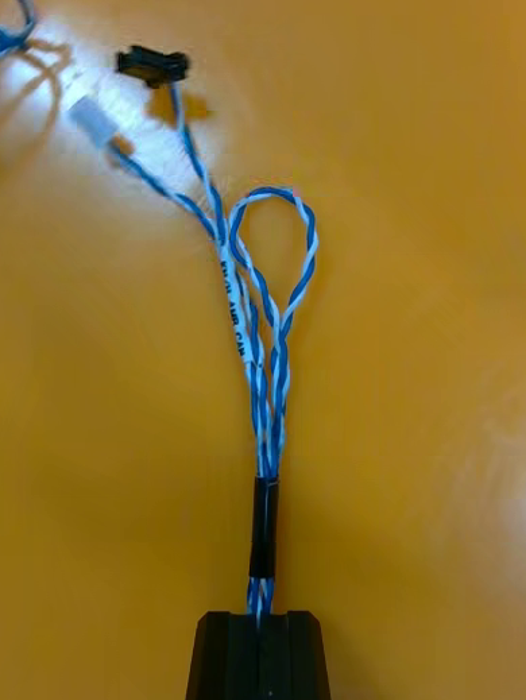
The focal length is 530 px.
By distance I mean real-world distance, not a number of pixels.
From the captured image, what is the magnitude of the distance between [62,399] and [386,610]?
8.0 cm

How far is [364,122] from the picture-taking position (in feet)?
0.357

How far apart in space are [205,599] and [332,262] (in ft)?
0.244

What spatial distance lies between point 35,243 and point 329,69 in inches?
2.79

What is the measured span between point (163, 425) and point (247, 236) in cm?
4.3

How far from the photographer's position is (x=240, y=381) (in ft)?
0.359

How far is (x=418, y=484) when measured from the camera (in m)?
0.106

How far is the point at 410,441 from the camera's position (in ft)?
0.350

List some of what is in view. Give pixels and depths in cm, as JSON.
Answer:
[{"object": "white connector", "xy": [93, 119], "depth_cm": 11.3}]

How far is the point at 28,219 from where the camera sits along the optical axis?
0.374 feet

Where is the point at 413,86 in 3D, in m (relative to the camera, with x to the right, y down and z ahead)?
(0.030, -0.053, 0.108)

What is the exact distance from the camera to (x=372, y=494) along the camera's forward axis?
0.350 ft

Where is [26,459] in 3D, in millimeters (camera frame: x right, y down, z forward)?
(-51, 23, 112)

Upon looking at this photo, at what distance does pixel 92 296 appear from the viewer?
0.112 metres

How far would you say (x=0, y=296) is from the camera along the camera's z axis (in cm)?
11.4
